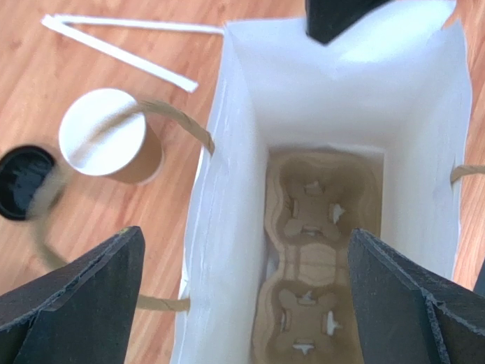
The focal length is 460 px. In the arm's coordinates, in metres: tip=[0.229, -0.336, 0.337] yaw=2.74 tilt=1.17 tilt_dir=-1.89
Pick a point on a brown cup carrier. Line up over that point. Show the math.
Brown cup carrier: at (319, 265)
Going straight down, the gripper lands at: (306, 291)
Error right in the image: about 0.013 m
Error up in the image: about 0.024 m
Image right, in the arm's axes = (cos(yaw), sin(yaw)) = (cos(2.74), sin(2.74)) = (-0.920, 0.391)
Image up, in the arm's axes = (-sin(yaw), cos(yaw)) = (-0.391, -0.920)
Move = error right * image right + error up * image up = 0.013 * (-0.920, 0.391) + 0.024 * (-0.391, -0.920) = (-0.021, -0.017) m
Goal = tip + move = (0.229, -0.336) + (-0.021, -0.017) = (0.208, -0.353) m
Length of the move = sqrt((-0.021)^2 + (-0.017)^2) = 0.027 m
Lined up to begin with (within 0.02 m)? 0.027 >= 0.02, so no
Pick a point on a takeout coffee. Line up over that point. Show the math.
Takeout coffee: at (140, 156)
Going straight down, the gripper lands at: (306, 291)
Error right in the image: about -0.154 m
Error up in the image: about 0.127 m
Image right, in the arm's axes = (cos(yaw), sin(yaw)) = (cos(2.74), sin(2.74)) = (-0.920, 0.391)
Image up, in the arm's axes = (-sin(yaw), cos(yaw)) = (-0.391, -0.920)
Move = error right * image right + error up * image up = -0.154 * (-0.920, 0.391) + 0.127 * (-0.391, -0.920) = (0.092, -0.177) m
Goal = tip + move = (0.229, -0.336) + (0.092, -0.177) = (0.321, -0.513) m
Length of the move = sqrt(0.092^2 + (-0.177)^2) = 0.199 m
Lined up to begin with (within 0.02 m)? 0.199 >= 0.02, so no
